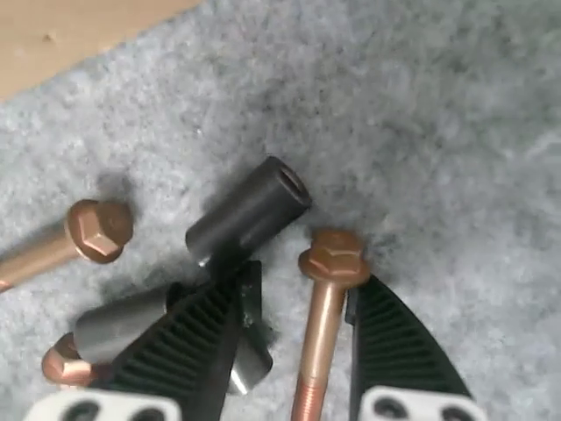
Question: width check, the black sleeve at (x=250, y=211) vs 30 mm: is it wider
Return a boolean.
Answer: false

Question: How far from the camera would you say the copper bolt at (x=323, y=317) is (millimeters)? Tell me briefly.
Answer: The copper bolt at (x=323, y=317) has a depth from the camera of 116 mm.

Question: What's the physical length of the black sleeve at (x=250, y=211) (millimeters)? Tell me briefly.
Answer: The true length of the black sleeve at (x=250, y=211), not its pixel size, is 37 mm.

